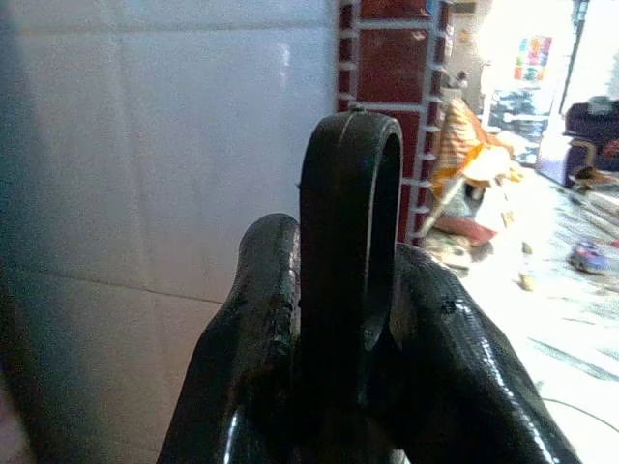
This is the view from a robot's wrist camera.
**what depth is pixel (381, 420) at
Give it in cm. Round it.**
Measured from the camera, pixel (381, 420) is 6 centimetres away.

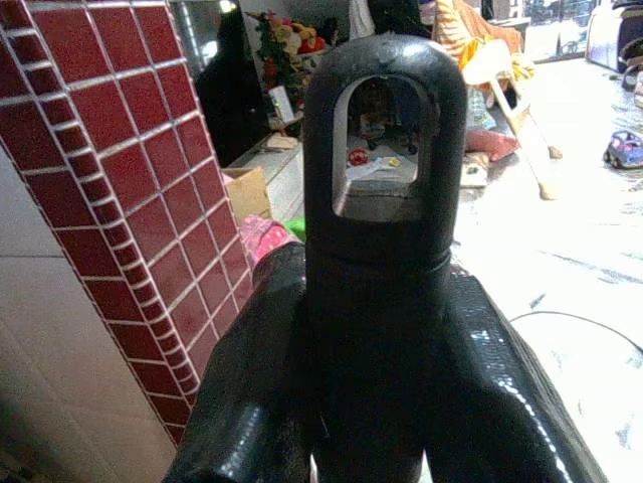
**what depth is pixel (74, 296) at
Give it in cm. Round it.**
Measured from the camera, pixel (74, 296) is 40 centimetres away.

